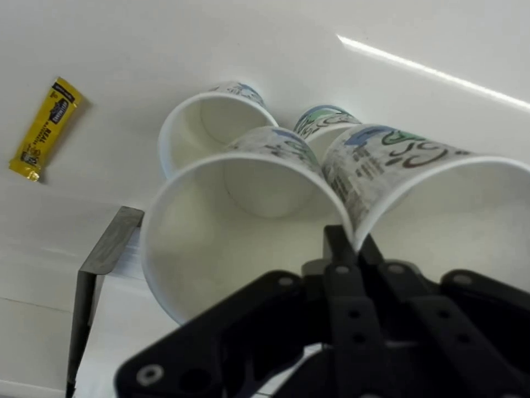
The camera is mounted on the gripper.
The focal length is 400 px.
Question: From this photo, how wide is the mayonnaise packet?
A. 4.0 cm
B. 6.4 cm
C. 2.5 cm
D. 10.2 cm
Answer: C

